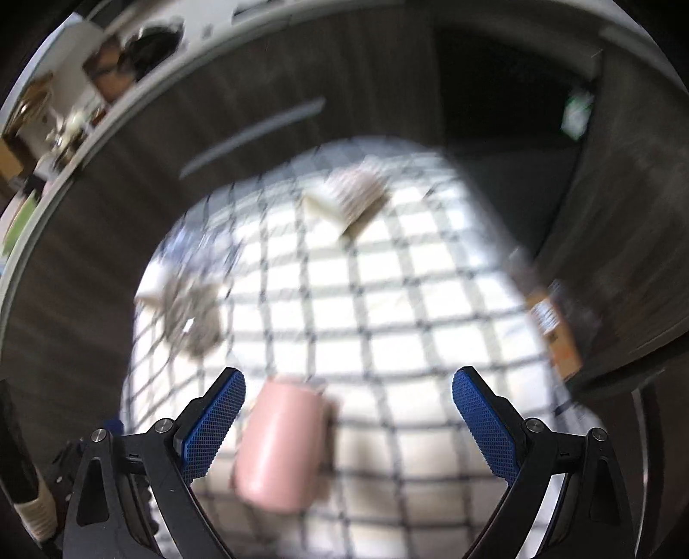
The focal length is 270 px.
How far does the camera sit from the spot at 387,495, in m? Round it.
That's 0.19 meters.

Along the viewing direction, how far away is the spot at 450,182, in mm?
I'd estimate 329 millimeters.

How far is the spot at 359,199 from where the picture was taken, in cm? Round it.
It's 31 centimeters away.

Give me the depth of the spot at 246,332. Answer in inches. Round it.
Roughly 12 inches from the viewpoint.

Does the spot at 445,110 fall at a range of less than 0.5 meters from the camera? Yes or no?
no

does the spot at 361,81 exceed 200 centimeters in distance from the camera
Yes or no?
no

